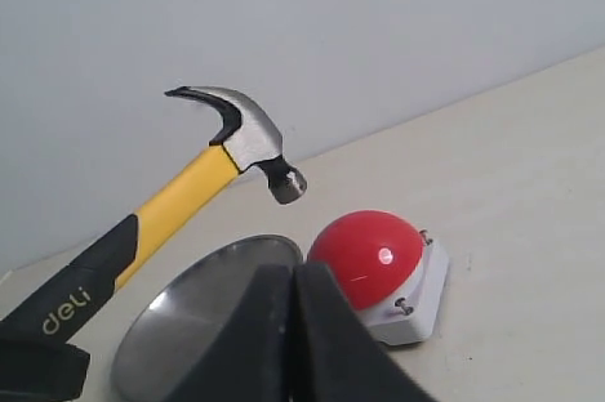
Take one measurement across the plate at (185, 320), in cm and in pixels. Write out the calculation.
True size ≈ 19.4 cm
Edges: (117, 390), (274, 234)
Size in the image = √((274 - 117)² + (390 - 234)²) = 221 px
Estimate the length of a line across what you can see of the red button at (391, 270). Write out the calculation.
True size ≈ 9.4 cm
Edges: (345, 214), (435, 323)
Size in the image = √((435 - 345)² + (323 - 214)²) = 141 px
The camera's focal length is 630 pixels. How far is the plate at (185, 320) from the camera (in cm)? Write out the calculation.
Depth = focal length × true size / size in the image = 630 × 19.4 / 221 = 55.3 cm
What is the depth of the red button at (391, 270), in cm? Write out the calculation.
Depth = focal length × true size / size in the image = 630 × 9.4 / 141 = 42.0 cm
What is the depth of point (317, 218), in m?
0.635
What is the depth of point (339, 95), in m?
0.708
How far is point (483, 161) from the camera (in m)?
0.562
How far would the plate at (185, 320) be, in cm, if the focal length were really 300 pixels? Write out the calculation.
Depth = focal length × true size / size in the image = 300 × 19.4 / 221 = 26.3 cm
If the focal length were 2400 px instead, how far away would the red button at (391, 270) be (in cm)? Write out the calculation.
Depth = focal length × true size / size in the image = 2400 × 9.4 / 141 = 160.0 cm
